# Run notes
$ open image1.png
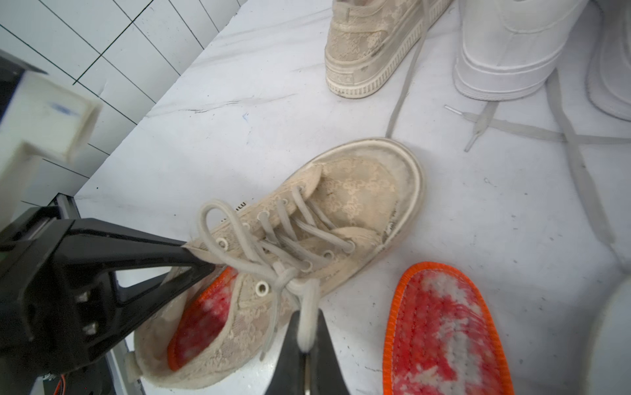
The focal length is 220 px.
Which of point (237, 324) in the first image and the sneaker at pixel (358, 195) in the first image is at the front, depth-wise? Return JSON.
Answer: {"estimate": "point (237, 324) in the first image"}
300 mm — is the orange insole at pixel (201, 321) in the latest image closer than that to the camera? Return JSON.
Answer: {"estimate": true}
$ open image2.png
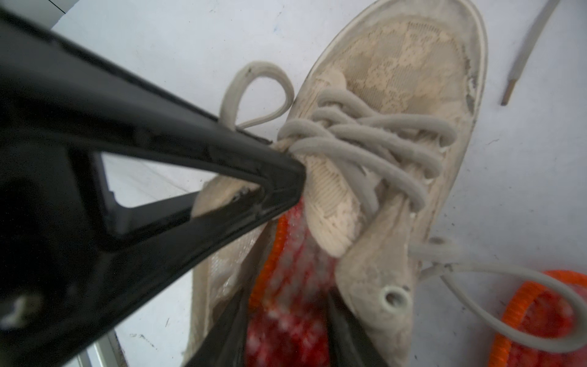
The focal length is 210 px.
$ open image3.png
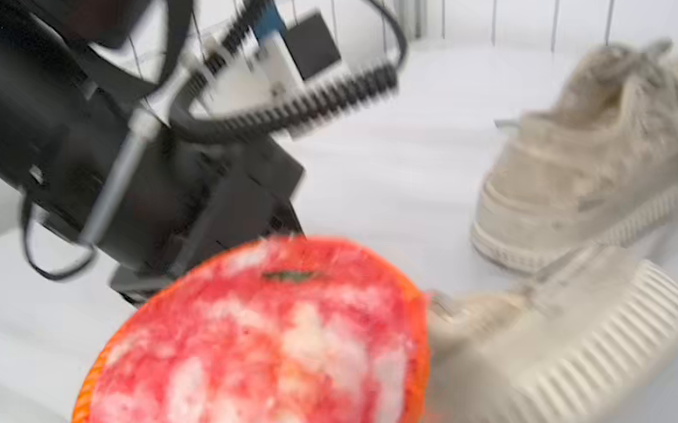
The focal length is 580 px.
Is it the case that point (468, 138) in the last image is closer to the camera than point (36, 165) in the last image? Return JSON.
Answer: {"estimate": false}
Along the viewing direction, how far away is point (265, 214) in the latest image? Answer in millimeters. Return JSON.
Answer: {"estimate_mm": 234}
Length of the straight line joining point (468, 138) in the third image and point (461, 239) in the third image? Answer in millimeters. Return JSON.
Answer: {"estimate_mm": 185}
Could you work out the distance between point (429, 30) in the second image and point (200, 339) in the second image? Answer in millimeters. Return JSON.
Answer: {"estimate_mm": 153}
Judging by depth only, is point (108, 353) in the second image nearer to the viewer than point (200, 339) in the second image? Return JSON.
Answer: {"estimate": false}
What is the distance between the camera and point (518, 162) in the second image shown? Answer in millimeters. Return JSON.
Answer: {"estimate_mm": 130}
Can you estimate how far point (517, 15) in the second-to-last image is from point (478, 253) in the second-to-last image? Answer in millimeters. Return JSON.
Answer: {"estimate_mm": 169}
